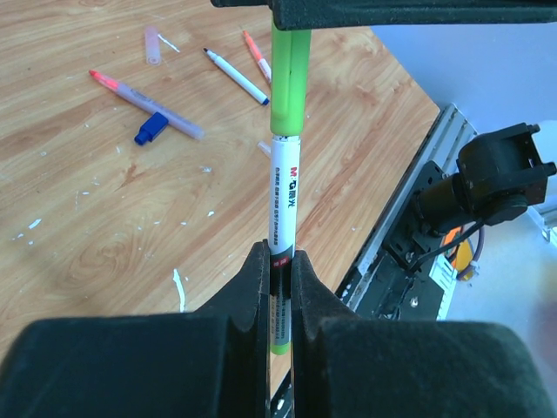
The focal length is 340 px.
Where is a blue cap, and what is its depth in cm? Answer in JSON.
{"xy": [150, 130], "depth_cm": 28.2}
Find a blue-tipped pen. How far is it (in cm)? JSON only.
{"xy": [236, 77], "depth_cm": 36.5}
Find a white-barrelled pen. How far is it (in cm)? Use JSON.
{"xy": [286, 200], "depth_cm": 11.8}
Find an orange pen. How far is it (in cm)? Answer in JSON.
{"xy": [257, 57], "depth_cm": 39.7}
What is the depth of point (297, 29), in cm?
7.5
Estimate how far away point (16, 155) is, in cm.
23.4
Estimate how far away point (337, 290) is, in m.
0.338
